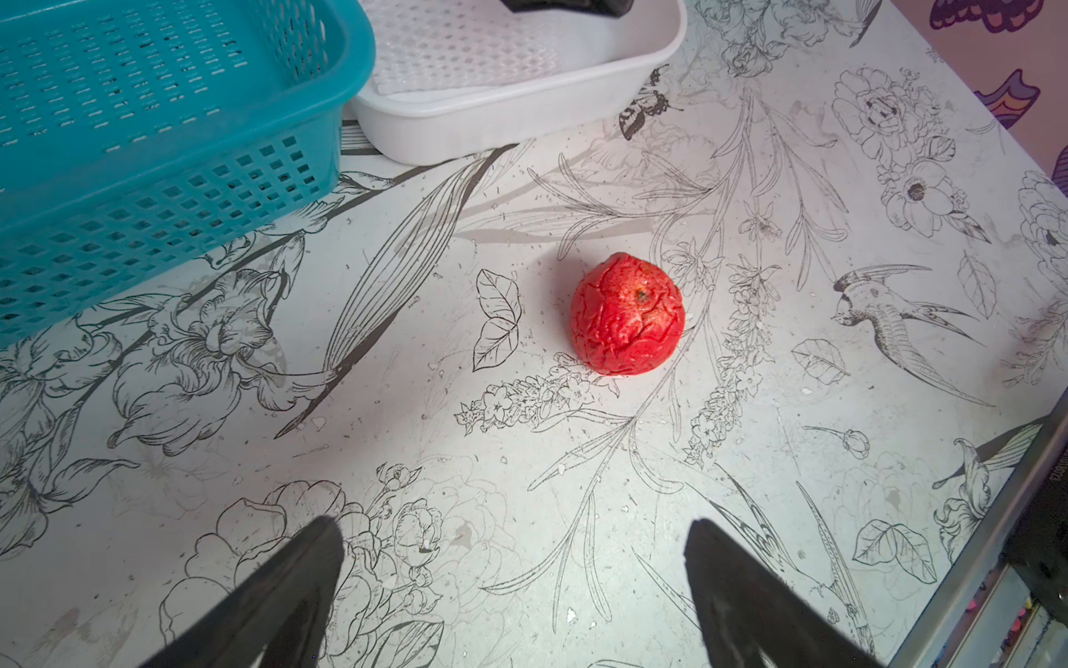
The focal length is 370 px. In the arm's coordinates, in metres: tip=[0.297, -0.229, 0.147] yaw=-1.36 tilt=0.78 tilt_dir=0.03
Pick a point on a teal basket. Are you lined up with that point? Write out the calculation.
Teal basket: at (172, 105)
Where the gripper would land, going straight down: (477, 489)
Offset right in the picture ~ -0.208 m
Offset up in the picture ~ 0.226 m
Picture right, in the arm's axes = (cos(yaw), sin(yaw)) = (cos(-1.36), sin(-1.36)) = (0.209, -0.978)
Picture up, in the arm's axes = (-sin(yaw), cos(yaw)) = (0.978, 0.209)
Move = offset right * picture right + offset up * picture up = -0.208 * (0.209, -0.978) + 0.226 * (0.978, 0.209) = (0.178, 0.251) m
Target = tip + move = (0.297, -0.229) + (0.178, 0.251) = (0.475, 0.022) m
Distance to move = sqrt(0.178**2 + 0.251**2) = 0.308 m
Lined up (within 0.02 m)? 0.308 >= 0.02, so no
